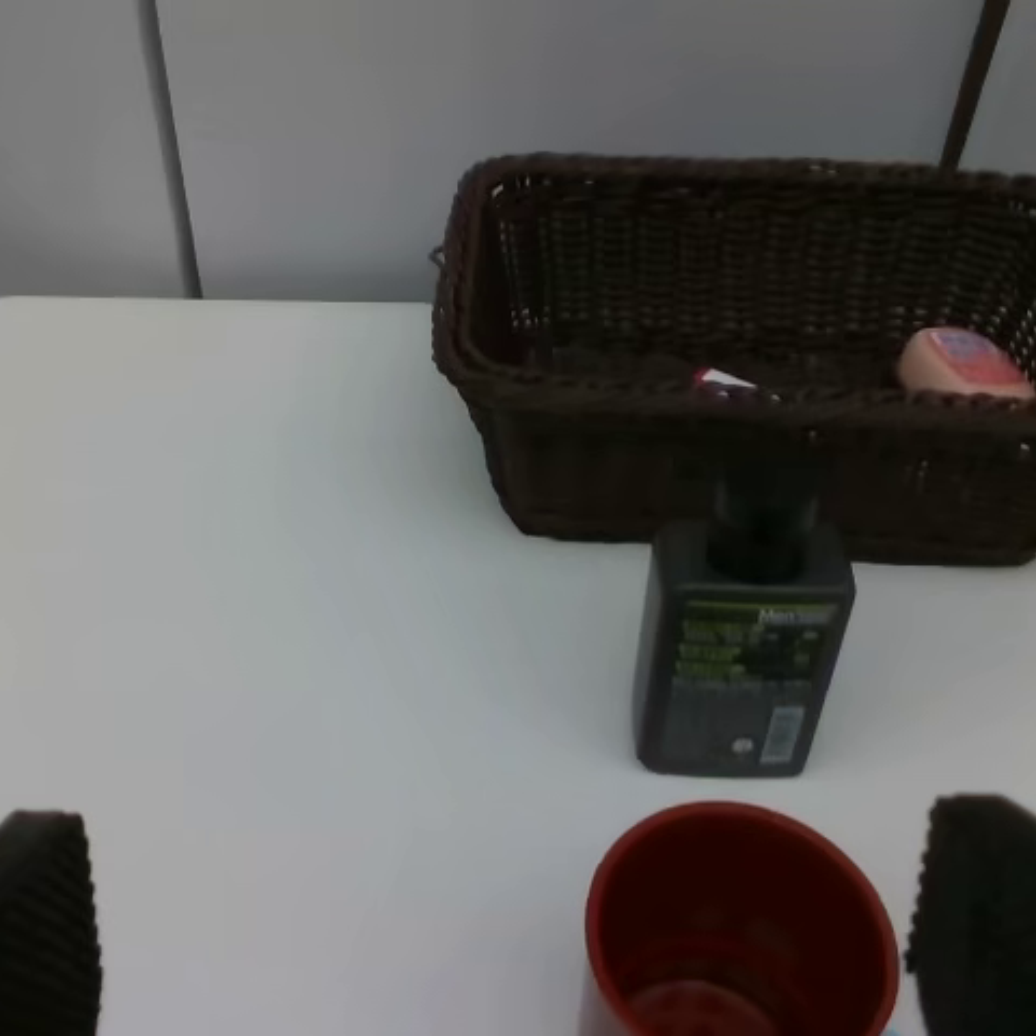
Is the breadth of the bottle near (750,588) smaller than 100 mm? Yes.
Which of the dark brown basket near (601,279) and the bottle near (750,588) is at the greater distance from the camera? dark brown basket
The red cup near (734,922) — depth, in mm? 420
